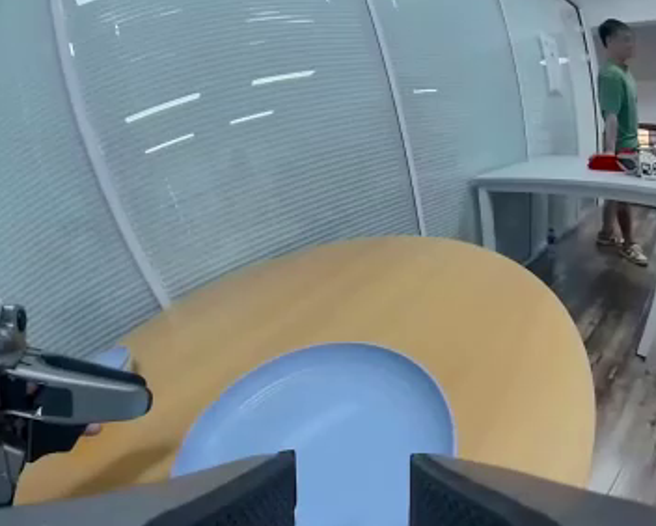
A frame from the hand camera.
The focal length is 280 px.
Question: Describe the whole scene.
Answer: A large light-blue plate sits on a rounded wooden-coloured table beside a paneled glass wall, with gripper jaws at the bottom edge and another gripper-like device at the left. In the background on the right, a person in a green shirt stands near a white table with a red item on it. The floor there has a wood-like pattern.

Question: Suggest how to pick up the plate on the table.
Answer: Grip it gently by the rim and keep it level.

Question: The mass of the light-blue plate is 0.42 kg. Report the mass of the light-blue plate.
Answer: 0.42 kg

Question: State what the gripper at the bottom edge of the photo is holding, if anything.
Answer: The gripper's jaws are open and don't appear to be holding anything.

Question: Determine the distance from the large light-blue plate seen at x=312, y=441 to the surface at x=371, y=275. Measure in centimeters.
Answer: The surface at x=371, y=275 lies at a distance from the large light-blue plate seen at x=312, y=441 of about 40.0 cm.

